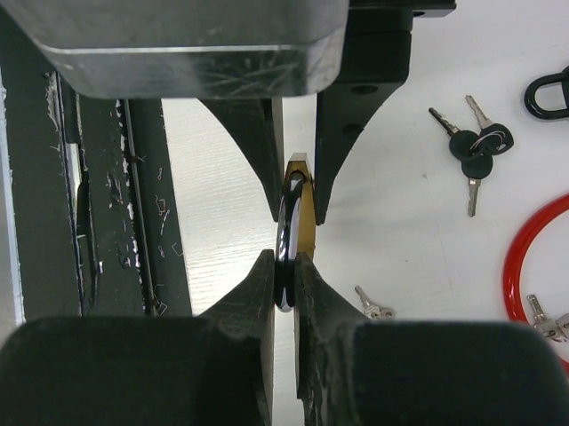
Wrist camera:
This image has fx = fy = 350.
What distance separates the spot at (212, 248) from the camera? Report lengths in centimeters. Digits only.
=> 33.0
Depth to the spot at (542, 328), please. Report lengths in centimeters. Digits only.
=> 29.9
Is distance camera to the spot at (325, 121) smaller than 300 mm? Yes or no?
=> yes
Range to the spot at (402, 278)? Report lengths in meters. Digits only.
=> 0.315
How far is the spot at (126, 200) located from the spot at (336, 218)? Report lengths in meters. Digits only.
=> 0.204
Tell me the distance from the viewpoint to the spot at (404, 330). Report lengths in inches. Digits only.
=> 1.3
